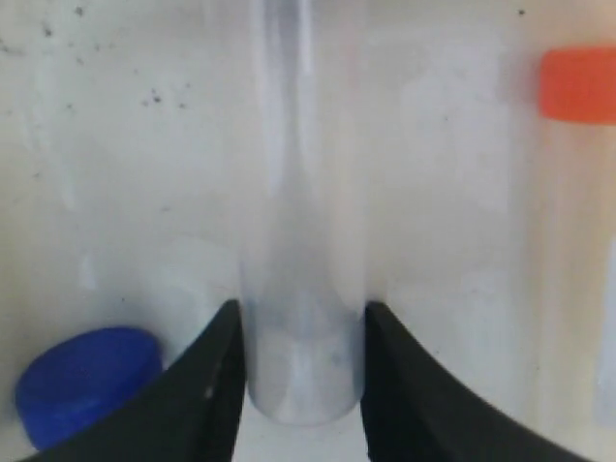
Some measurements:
Of the point at (159, 323) and the point at (154, 21), nearest the camera position is the point at (154, 21).
In the real scene, the point at (20, 105) and the point at (71, 147) are separated by 15 mm, point to point.
From the viewpoint of this photo, the point at (71, 147) is 117 mm away.
